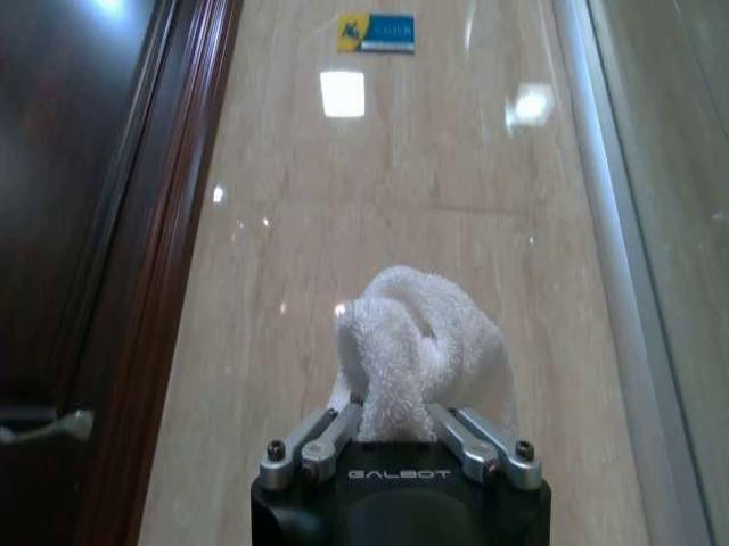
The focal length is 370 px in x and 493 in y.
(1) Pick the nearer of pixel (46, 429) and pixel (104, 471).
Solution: Closer: pixel (104, 471)
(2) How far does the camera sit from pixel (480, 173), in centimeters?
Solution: Roughly 50.0cm.
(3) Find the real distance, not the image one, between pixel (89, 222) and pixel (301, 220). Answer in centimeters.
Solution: Approximately 37.6cm.
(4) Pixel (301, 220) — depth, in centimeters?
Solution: Estimated at 47.4cm.
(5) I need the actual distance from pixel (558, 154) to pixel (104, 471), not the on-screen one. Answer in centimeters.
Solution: It comes to 61.0cm.
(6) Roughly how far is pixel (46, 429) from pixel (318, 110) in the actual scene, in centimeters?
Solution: Roughly 46.3cm.
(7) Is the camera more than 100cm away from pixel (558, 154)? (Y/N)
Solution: N
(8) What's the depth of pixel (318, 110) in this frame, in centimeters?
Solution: Roughly 53.4cm.
